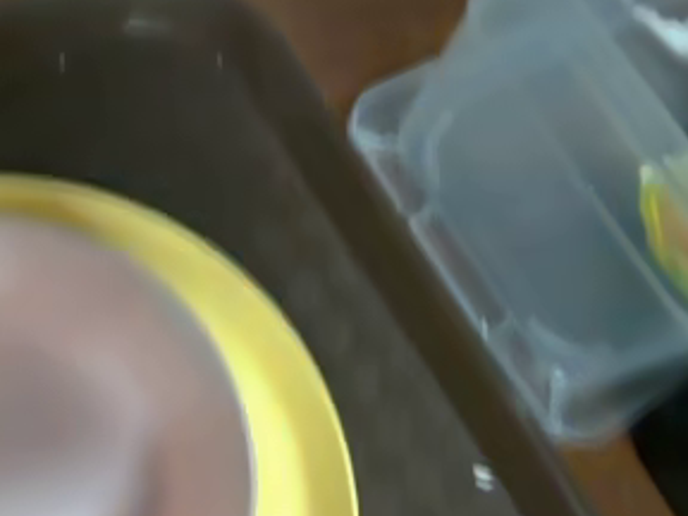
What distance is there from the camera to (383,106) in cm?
27.8

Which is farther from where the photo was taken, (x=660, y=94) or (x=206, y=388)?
(x=660, y=94)

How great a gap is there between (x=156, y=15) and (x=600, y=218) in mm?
173

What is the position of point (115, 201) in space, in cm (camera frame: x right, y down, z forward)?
(-6.5, -1.6, 21.9)

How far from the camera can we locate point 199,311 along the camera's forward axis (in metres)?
0.217

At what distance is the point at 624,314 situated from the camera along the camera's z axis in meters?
0.269

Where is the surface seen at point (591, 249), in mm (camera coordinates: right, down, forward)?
(87, -3, 281)

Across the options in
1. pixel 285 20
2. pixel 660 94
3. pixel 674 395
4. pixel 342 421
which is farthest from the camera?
pixel 660 94

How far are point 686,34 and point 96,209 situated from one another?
0.246 meters

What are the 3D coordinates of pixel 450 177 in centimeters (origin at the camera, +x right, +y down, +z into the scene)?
(3.7, -2.8, 27.7)

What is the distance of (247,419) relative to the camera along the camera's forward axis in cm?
21.2

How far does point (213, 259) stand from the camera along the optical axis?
0.218 meters

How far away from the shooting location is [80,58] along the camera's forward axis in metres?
0.254

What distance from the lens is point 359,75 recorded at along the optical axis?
0.291 metres

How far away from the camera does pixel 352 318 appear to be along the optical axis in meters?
0.249

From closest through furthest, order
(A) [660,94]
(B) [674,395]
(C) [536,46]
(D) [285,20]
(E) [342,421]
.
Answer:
(C) [536,46] → (E) [342,421] → (B) [674,395] → (D) [285,20] → (A) [660,94]

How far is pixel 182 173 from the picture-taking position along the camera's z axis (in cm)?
25.0

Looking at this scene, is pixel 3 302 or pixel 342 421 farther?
pixel 342 421

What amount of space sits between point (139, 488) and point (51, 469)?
0.080 feet

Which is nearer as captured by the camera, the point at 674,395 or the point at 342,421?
the point at 342,421

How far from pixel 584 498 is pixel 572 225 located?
9.6 centimetres

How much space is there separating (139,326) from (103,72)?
92 millimetres
